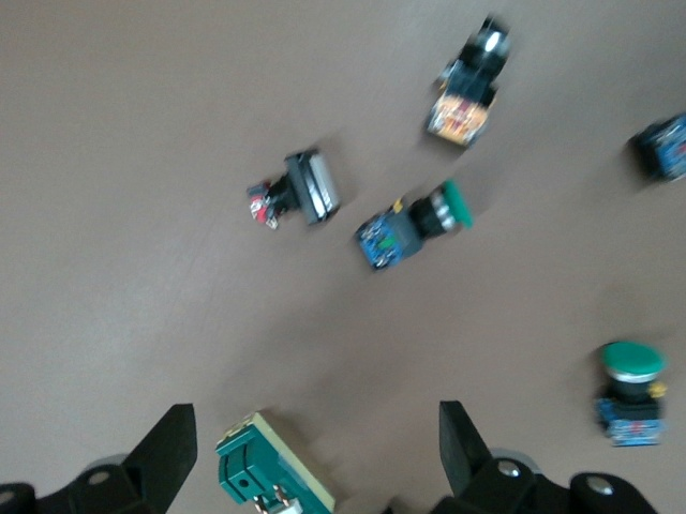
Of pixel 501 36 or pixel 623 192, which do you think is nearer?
pixel 501 36

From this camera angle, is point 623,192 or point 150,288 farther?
point 150,288

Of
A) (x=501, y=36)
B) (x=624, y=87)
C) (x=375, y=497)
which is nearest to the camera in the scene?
(x=501, y=36)

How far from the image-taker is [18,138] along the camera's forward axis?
334mm

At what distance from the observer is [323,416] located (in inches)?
14.71

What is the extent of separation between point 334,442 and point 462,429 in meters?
0.284

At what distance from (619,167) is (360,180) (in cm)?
18.4

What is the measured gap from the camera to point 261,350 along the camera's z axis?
0.362m

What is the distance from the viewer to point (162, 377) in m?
0.381

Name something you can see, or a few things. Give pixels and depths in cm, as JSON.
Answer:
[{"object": "switch", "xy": [270, 469], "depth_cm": 35.1}]

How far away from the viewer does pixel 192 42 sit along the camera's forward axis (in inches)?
11.79

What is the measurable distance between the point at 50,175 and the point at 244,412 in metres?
0.263

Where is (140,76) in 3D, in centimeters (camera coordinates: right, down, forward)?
(-15.4, -13.8, 31.0)

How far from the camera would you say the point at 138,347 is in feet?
1.230

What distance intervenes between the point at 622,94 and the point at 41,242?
1.539 ft

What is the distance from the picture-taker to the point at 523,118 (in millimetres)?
289

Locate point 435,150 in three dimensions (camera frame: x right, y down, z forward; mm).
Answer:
(66, -79, 301)

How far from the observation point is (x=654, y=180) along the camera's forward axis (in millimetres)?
291
